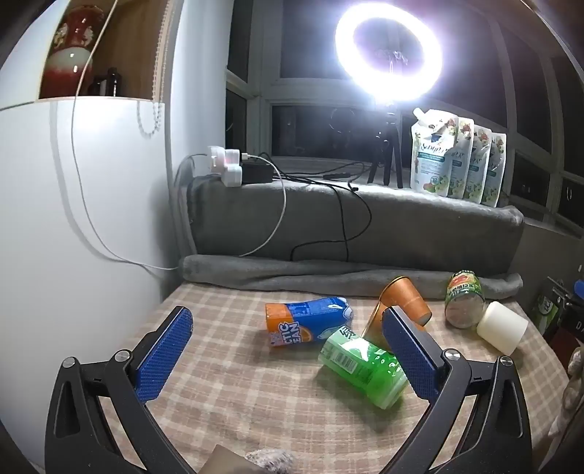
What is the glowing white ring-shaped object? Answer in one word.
Light

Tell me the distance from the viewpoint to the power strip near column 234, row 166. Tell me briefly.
Approximately 0.399 m.

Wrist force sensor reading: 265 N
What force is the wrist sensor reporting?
The wrist sensor is reporting a force of 265 N.

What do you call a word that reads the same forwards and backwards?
A palindrome

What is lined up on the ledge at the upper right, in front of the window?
Several printed pouches are standing in a row there.

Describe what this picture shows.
A robot gripper with blue pads reaches toward several cans and cups lying on a checked cloth, with dark windows and a bright lamp behind them.

